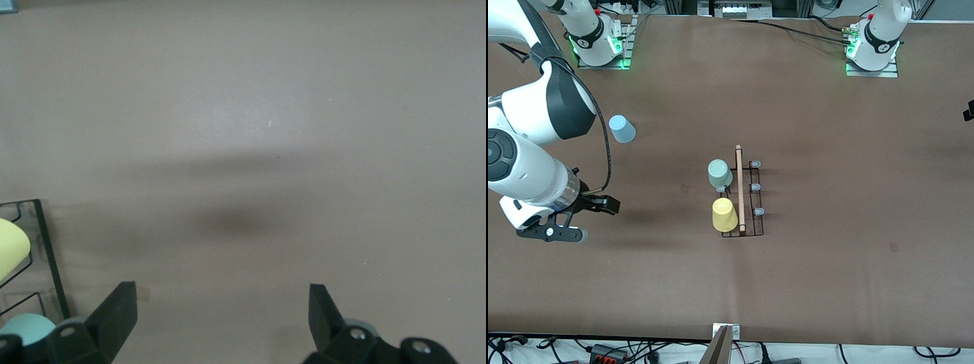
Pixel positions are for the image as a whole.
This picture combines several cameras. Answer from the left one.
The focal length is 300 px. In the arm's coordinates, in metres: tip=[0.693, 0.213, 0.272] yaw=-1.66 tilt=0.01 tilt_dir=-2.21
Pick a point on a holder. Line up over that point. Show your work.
Holder: at (46, 250)
Spot straight below the gripper: (234, 201)
Offset right in the picture: about -0.289 m
Offset up in the picture: about -0.072 m
Picture right, in the arm's axes = (cos(yaw), sin(yaw)) = (cos(-1.66), sin(-1.66)) = (-0.089, -0.996)
Picture up, in the arm's axes = (-sin(yaw), cos(yaw)) = (0.996, -0.089)
Move = offset right * picture right + offset up * picture up = -0.289 * (-0.089, -0.996) + (-0.072) * (0.996, -0.089) = (-0.046, 0.294) m
Target = tip + move = (0.693, 0.213) + (-0.046, 0.294) = (0.647, 0.507) m
Length of the move = sqrt((-0.046)^2 + 0.294^2) = 0.298 m
Lined up before the move (within 0.02 m)? 0.298 >= 0.02, so no
